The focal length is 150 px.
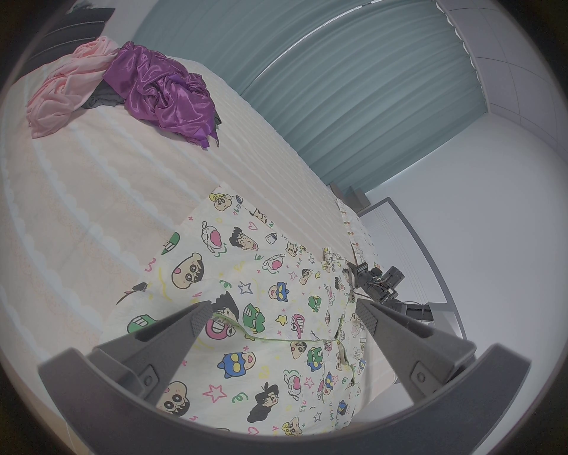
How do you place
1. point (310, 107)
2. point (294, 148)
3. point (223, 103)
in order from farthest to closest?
point (294, 148), point (310, 107), point (223, 103)

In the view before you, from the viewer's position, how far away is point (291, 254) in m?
0.367

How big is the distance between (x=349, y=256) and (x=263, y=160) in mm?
638

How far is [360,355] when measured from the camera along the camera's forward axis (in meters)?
0.353

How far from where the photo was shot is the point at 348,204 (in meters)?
1.673

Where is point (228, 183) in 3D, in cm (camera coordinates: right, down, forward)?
(-12.6, -10.0, 33.2)

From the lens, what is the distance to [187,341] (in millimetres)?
64

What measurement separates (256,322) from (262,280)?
0.075 meters

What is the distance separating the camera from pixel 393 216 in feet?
4.010

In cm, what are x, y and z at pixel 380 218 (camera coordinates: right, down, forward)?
(93.1, -8.7, 131.0)

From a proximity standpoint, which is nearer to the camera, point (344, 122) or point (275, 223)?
point (275, 223)

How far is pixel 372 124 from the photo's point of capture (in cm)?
117.6

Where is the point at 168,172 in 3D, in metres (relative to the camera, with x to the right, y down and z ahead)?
(-0.203, -0.098, 0.223)

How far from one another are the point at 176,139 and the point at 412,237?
1487 mm

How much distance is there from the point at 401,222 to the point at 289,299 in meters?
1.348

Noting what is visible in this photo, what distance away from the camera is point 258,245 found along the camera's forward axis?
30.1cm

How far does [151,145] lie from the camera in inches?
8.34

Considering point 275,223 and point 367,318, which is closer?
point 367,318

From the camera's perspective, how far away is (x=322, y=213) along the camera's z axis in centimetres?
78.2

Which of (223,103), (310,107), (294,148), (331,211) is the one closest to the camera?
(223,103)

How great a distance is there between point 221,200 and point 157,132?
211 mm

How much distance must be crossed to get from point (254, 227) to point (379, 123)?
5.410 ft
